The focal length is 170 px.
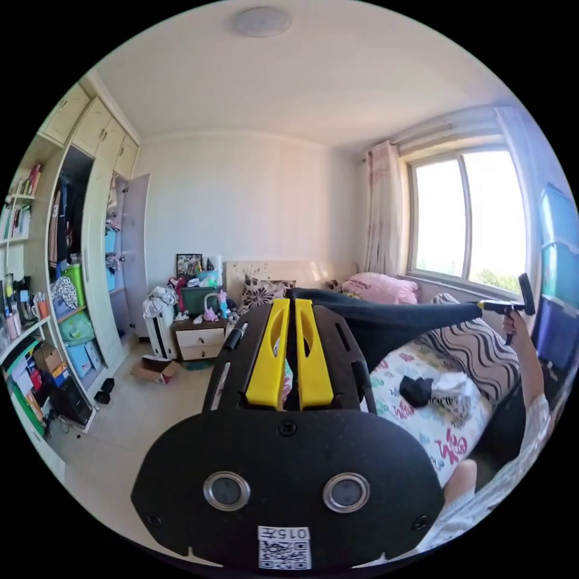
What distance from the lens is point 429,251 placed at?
5.059 feet

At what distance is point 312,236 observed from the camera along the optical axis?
217.3 centimetres

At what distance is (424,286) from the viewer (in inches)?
58.34

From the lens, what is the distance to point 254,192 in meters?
1.810

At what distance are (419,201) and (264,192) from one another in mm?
1890

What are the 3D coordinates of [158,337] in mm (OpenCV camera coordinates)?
(-1339, 427, 1362)

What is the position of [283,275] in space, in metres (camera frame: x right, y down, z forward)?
(-0.102, -0.250, 2.140)

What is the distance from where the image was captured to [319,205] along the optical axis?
2.092m

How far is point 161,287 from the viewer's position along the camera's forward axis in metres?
1.366

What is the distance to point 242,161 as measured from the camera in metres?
1.651

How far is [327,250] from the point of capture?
228.5 cm

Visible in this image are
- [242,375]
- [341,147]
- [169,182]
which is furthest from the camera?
[341,147]

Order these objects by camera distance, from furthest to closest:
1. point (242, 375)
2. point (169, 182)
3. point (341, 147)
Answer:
1. point (341, 147)
2. point (169, 182)
3. point (242, 375)

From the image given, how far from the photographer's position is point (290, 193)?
1.941 meters

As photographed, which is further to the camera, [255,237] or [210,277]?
[255,237]

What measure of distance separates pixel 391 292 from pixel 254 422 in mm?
1758

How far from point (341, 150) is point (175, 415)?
3706 millimetres

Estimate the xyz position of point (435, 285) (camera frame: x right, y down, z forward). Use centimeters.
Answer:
(147.9, -9.7, 136.1)

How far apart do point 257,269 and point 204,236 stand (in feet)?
2.483

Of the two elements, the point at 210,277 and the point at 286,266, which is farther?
the point at 286,266

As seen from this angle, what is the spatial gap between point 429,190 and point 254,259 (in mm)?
2265

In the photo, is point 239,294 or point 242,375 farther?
point 239,294

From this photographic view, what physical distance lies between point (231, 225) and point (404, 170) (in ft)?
7.236
